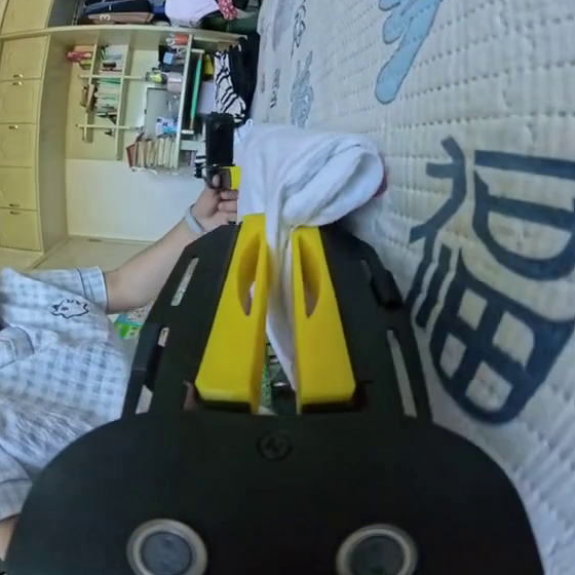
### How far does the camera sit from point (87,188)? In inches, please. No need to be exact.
Looks like 91 in.

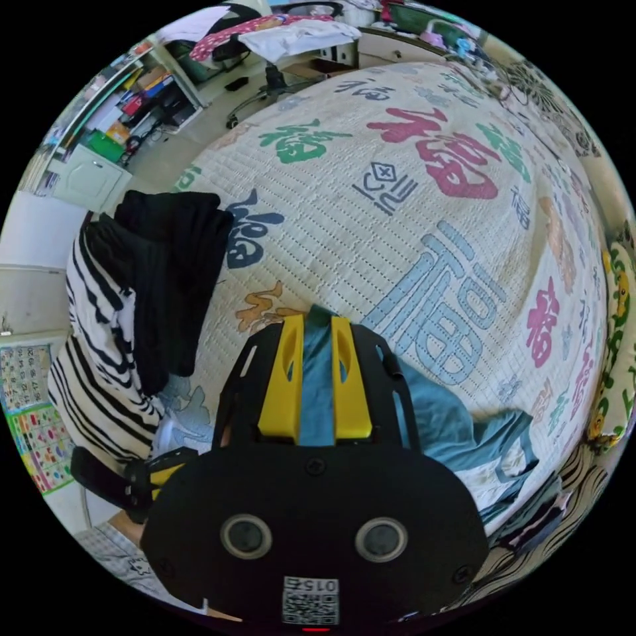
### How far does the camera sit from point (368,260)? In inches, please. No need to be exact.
Looks like 6 in.

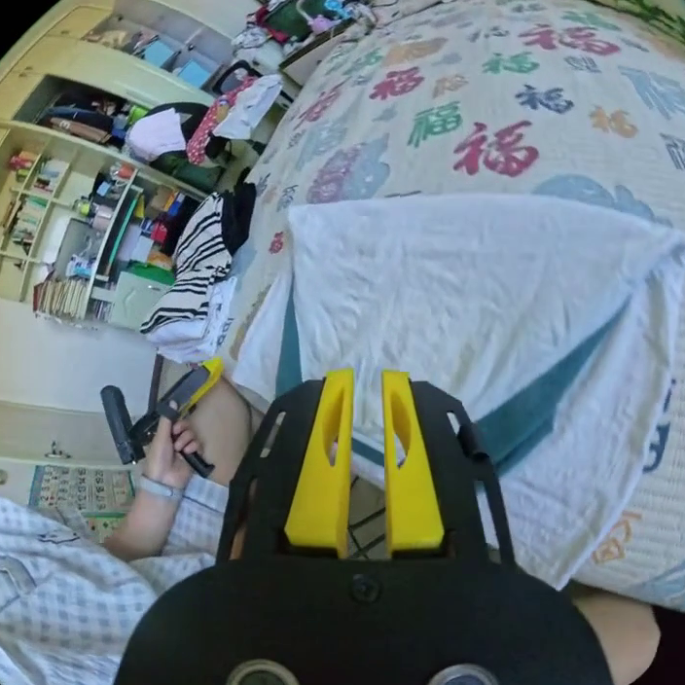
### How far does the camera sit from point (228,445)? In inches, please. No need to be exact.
Looks like 17 in.

